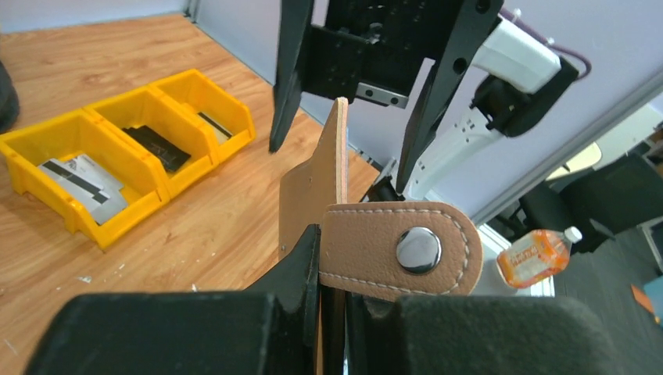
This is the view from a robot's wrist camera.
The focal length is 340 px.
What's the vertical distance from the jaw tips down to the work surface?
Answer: 0.394 m
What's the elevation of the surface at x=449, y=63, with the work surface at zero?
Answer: 0.450 m
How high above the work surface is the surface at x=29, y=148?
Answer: 0.046 m
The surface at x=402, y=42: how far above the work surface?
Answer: 0.438 m
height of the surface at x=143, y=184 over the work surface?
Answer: 0.034 m
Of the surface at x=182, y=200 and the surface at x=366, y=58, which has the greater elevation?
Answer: The surface at x=366, y=58
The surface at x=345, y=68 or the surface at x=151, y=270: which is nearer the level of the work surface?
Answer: The surface at x=151, y=270
